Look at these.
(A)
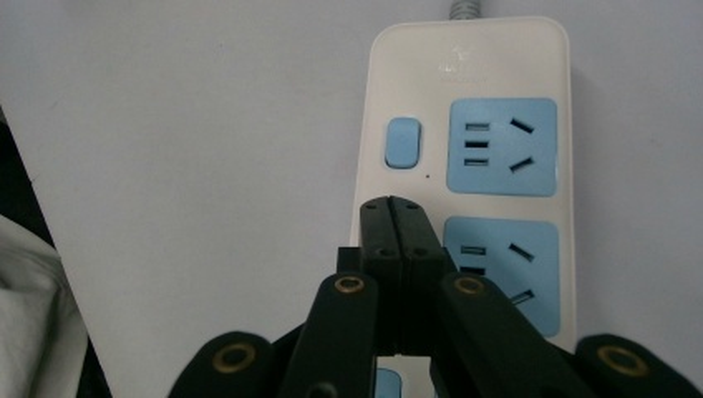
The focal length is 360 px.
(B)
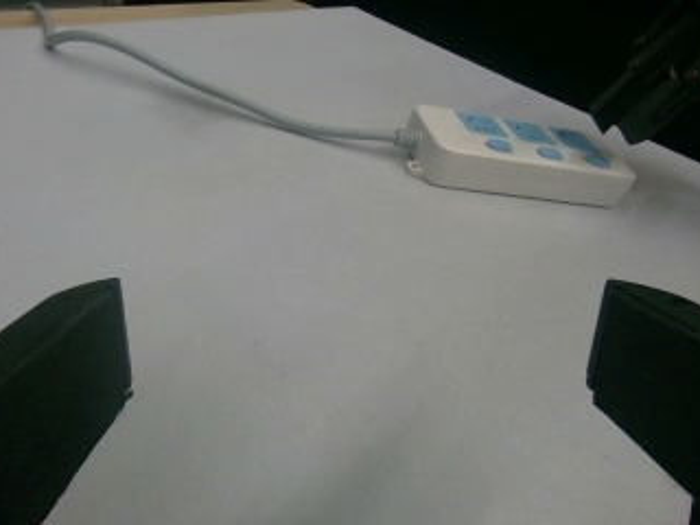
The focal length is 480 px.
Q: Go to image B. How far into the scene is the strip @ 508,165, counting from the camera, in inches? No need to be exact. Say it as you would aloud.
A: thirteen inches
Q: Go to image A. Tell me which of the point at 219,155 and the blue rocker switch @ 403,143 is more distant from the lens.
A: the point at 219,155
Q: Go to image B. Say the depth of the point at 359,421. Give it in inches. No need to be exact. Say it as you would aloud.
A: seven inches
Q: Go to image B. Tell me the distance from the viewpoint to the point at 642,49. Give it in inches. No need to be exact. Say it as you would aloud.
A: fourteen inches
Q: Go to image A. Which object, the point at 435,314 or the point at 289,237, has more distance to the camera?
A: the point at 289,237
